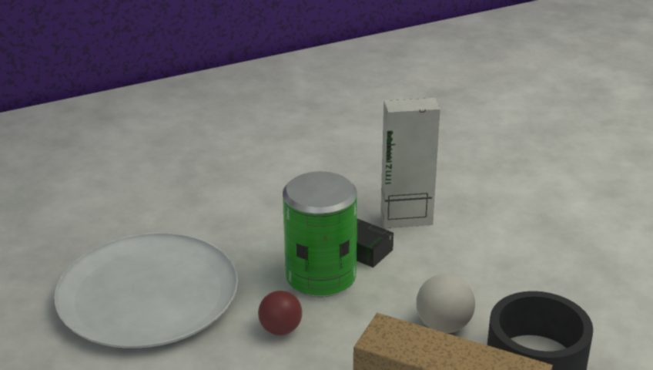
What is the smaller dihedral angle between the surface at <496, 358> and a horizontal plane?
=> ~0 deg
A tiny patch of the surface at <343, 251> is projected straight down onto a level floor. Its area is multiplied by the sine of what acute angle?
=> ~0 deg
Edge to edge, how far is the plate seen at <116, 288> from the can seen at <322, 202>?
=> ~5.0 cm
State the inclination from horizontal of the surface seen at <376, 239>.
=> ~1 deg
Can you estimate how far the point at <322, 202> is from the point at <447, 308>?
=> ~15.7 cm
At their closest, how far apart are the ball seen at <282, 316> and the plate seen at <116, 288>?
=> ~3.5 cm
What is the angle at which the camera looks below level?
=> ~32 deg
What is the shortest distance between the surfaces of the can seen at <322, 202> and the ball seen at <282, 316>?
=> ~3.3 cm
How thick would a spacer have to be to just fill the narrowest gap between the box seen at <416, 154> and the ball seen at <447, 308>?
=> ~14.2 cm
